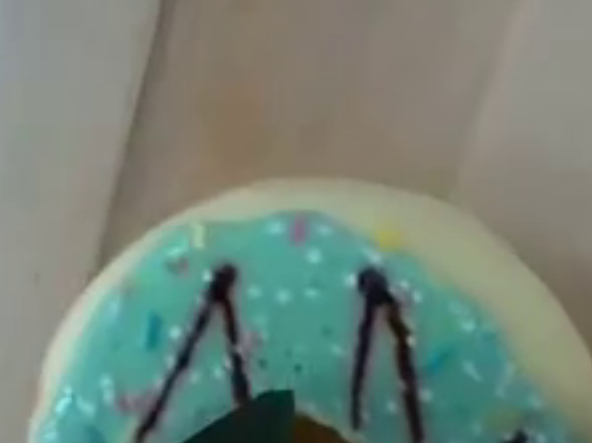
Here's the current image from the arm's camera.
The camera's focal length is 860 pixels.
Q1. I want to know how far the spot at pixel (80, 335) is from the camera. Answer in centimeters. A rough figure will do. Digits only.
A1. 12

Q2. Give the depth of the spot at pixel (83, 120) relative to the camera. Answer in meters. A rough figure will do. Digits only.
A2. 0.15

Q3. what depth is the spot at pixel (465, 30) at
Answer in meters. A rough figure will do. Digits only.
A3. 0.13

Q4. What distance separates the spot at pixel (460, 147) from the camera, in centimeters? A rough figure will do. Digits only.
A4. 13

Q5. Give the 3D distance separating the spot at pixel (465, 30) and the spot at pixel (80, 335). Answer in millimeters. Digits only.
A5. 72

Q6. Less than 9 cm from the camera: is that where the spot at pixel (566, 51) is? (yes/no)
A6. No

